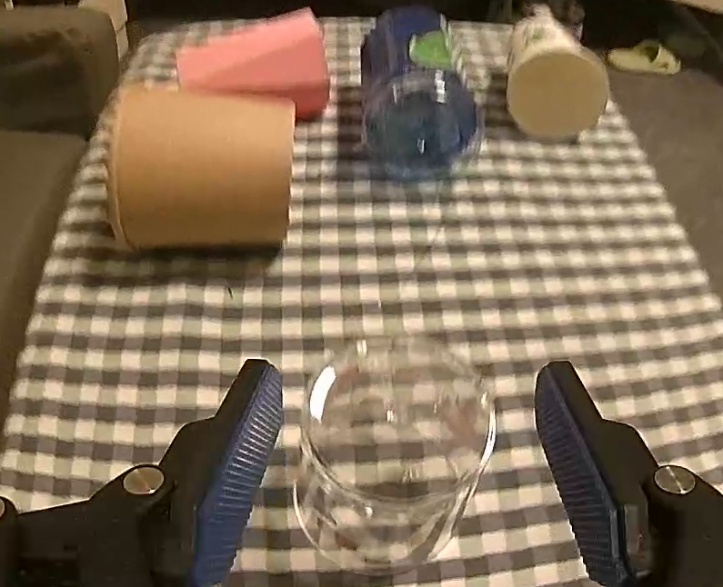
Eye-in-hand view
Please compute the straight-line distance between the white cup @ <554, 83> and the checkered table @ <517, 264>. [mm] About 132 mm
Does the white cup @ <554, 83> appear deeper in the image than the brown paper cup @ <199, 178>? Yep
closer to camera: point <561, 579> or the pink box @ <258, 64>? Point <561, 579>
Tell me which of the checkered table @ <517, 264> and point <715, 132> is more distant from the lens. Point <715, 132>
Is point <628, 65> nearer the camera than point <184, 154>, or is it the reverse? Point <184, 154>
What is the distance between point <504, 272> and the pink box @ <258, 64>, measured point to point, in mm? About 196 mm
